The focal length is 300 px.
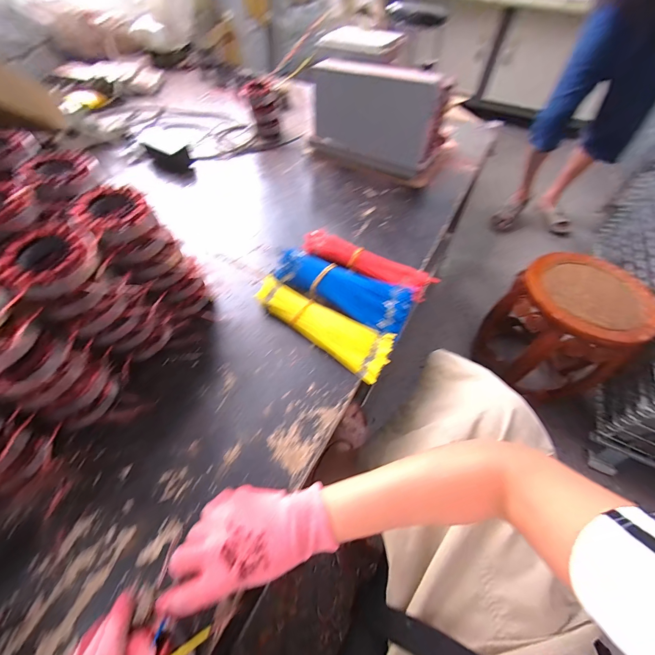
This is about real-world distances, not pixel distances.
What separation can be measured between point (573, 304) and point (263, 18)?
205.5 centimetres

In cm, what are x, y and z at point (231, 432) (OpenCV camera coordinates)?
(-12.6, 13.7, 39.9)

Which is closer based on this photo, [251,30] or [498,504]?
[498,504]

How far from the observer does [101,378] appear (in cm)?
39.4

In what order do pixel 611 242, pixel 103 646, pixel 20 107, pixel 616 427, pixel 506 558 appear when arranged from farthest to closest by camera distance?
pixel 611 242, pixel 616 427, pixel 20 107, pixel 506 558, pixel 103 646

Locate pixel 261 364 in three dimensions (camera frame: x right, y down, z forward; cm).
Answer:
(-10.0, 5.5, 46.1)

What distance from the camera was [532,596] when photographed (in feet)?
1.140

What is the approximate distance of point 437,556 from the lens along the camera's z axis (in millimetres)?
390

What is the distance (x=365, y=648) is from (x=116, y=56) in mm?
1667

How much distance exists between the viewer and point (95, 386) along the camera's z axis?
1.274ft

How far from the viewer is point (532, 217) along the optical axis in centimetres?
161.3

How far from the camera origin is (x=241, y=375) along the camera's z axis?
45.0 centimetres

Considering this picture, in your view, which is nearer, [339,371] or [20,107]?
[339,371]

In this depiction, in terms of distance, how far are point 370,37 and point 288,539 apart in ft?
3.283

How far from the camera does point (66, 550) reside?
12.84 inches

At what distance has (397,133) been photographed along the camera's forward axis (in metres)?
0.685

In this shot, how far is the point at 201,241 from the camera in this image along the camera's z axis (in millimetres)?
715

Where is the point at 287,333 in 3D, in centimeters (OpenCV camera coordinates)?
(-6.4, 1.0, 48.9)

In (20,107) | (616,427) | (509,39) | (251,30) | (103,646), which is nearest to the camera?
(103,646)

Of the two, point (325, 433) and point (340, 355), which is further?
point (340, 355)

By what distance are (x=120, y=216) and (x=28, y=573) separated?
1.271 ft

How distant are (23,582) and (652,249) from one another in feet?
4.821

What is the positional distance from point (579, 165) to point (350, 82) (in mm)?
1224
